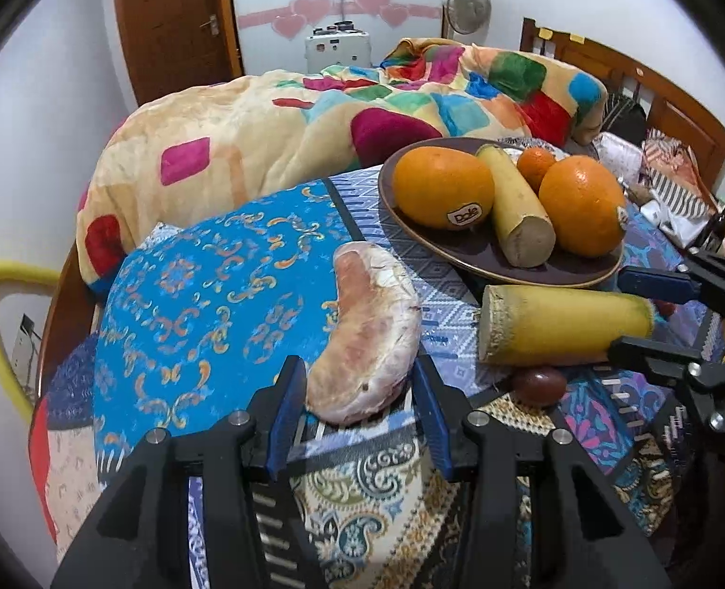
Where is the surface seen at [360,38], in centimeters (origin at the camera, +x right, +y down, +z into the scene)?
(-1.2, -138.5, 112.2)

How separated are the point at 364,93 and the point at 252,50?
1470mm

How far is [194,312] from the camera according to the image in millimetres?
158

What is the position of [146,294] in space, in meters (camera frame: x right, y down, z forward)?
(-0.157, 0.001, 0.169)

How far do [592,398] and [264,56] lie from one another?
2092 mm

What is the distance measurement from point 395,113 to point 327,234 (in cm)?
29.0

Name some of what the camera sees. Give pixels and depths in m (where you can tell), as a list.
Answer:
- brown plate (465, 256)
- patterned cloth (209, 287): 0.170 m
- yellow cut stalk (517, 207): 0.140 m
- small dark round fruit (538, 387): 0.106 m
- pinkish pomelo wedge (368, 330): 0.124 m
- colourful blanket (313, 112): 0.412 m

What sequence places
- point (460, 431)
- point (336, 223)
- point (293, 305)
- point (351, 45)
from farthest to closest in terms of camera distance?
1. point (351, 45)
2. point (336, 223)
3. point (293, 305)
4. point (460, 431)

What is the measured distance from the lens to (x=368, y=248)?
0.153 m

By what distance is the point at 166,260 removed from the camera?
0.187 meters

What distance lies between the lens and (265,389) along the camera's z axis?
9.2 cm

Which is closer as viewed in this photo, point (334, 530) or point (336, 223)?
point (334, 530)

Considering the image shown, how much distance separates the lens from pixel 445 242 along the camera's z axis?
163 mm

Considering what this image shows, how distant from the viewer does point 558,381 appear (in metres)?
0.105

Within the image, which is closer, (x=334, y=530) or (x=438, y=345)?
(x=334, y=530)

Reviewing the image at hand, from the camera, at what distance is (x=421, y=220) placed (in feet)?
0.516

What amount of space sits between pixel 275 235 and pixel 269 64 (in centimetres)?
190.8

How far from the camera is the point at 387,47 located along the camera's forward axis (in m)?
1.453
